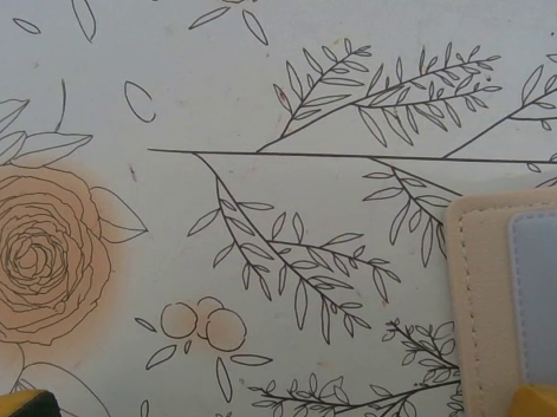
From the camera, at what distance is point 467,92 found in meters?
0.103

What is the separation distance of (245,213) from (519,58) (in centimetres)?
6.8

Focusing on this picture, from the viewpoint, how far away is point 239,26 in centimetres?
10.7

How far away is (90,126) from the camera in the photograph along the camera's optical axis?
106mm

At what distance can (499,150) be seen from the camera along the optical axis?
0.101m

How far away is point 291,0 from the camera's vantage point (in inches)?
4.20

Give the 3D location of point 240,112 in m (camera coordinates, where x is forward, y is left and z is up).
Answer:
(0.105, 0.008, 0.021)

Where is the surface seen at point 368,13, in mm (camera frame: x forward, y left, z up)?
(105, -20, 43)

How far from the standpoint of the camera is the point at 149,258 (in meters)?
0.103

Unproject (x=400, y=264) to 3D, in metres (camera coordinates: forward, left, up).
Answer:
(0.100, -0.026, -0.012)

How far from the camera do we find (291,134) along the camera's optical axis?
0.104m

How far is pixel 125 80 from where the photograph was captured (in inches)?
4.21

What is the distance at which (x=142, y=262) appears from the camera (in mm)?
103

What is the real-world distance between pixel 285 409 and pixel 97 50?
3.59 inches

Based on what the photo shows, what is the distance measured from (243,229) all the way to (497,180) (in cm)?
5.6

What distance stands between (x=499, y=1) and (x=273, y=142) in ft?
0.190

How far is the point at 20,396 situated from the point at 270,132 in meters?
0.073

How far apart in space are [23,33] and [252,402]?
0.326 ft
